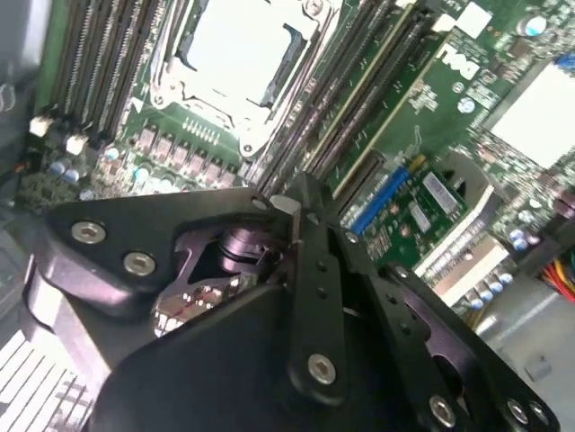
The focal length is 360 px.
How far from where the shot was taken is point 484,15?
0.173 meters

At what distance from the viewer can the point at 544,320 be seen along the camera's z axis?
222mm

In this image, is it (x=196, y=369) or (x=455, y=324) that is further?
(x=455, y=324)

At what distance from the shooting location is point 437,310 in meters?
0.110

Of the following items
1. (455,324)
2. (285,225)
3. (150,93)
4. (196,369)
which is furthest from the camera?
(150,93)

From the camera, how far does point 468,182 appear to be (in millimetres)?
161

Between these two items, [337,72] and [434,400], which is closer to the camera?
[434,400]

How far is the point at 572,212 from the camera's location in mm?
212

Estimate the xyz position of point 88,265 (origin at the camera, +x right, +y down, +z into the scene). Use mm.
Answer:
(-37, 10, 67)

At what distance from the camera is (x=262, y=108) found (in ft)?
0.634

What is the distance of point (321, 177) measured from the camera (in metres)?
0.217

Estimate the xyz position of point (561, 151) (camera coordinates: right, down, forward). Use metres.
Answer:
(0.152, -0.034, 0.195)

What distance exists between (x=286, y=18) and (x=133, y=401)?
0.564ft

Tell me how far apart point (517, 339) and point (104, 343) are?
25.8 cm

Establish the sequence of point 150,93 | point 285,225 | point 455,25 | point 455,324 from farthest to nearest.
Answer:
point 150,93, point 455,25, point 285,225, point 455,324

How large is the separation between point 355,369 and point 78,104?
203 millimetres

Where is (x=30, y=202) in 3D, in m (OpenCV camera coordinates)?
(-0.172, -0.007, 0.237)

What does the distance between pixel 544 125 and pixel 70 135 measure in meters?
0.259

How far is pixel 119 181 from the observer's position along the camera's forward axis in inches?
8.88

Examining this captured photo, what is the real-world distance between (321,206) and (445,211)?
0.061 m

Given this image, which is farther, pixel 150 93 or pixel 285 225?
pixel 150 93

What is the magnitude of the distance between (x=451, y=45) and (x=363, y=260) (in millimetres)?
132

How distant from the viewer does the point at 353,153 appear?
200 millimetres
